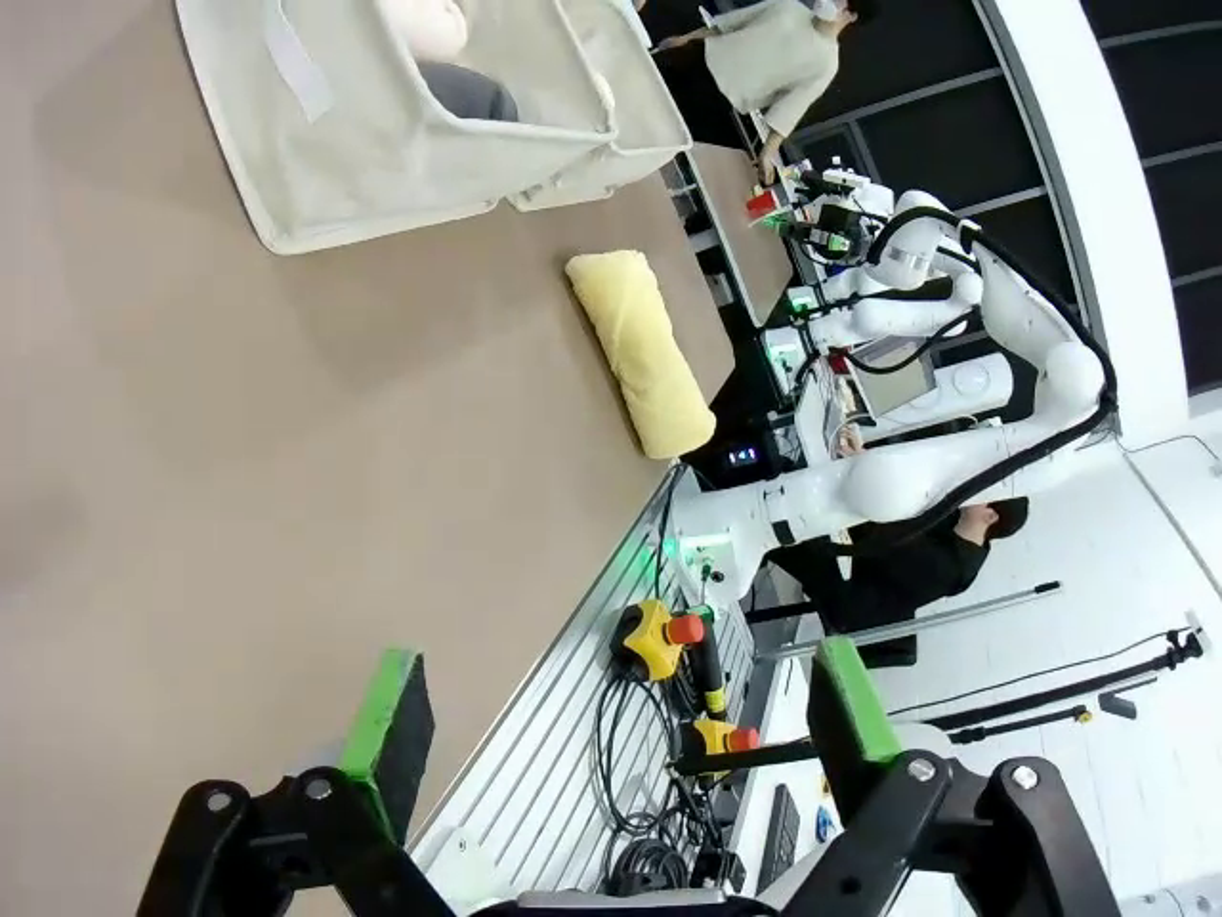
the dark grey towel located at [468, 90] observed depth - 17.6 inches
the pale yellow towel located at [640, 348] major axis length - 8.5 inches
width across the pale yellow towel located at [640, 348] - 2.9 inches
